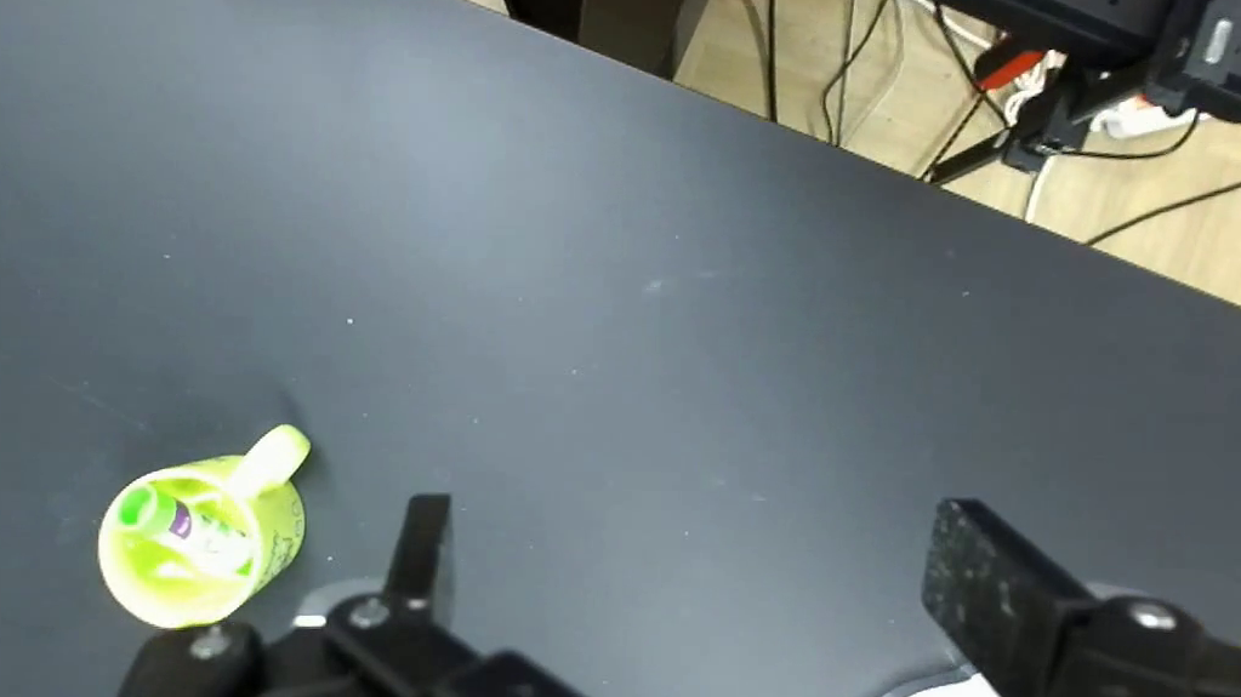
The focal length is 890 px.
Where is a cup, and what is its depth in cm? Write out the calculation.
Location: (177, 594)
Opposite edges: (103, 575), (301, 504)
Span in the image = sqrt((301 - 103)^2 + (575 - 504)^2) = 210 px
True span ≈ 11.7 cm
Depth = focal length * true span / span in the image = 890 * 11.7 / 210 = 49.6 cm
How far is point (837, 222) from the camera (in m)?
0.557
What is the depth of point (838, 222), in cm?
55.7
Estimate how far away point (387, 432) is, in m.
0.567
